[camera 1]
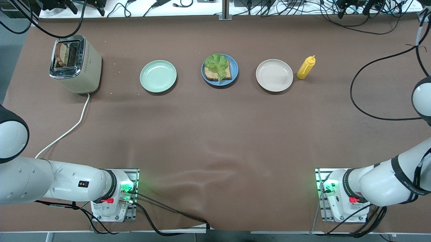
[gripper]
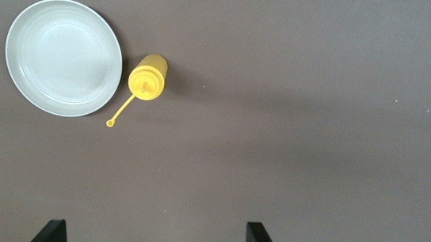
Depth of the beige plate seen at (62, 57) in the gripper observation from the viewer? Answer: 53.5 cm
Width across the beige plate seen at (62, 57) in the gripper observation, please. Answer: 19.9 cm
